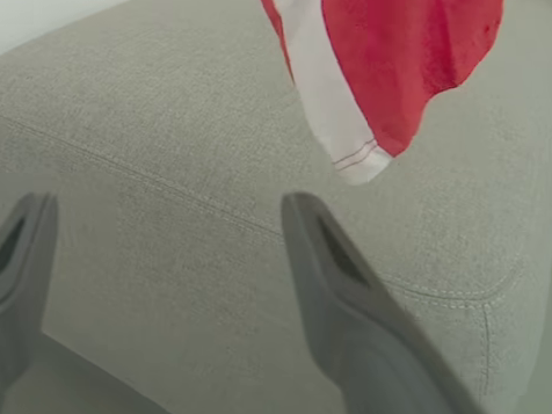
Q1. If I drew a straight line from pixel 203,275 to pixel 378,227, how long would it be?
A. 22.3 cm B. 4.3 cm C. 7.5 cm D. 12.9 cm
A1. D.

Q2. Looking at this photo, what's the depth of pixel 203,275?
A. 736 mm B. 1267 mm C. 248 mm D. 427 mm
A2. D.

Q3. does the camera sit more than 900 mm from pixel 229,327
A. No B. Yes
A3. A.

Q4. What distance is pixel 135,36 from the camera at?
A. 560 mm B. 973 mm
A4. A.

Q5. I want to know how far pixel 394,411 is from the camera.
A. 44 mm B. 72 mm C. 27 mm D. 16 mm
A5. B.

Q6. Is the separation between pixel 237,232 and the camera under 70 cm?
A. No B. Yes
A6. B.

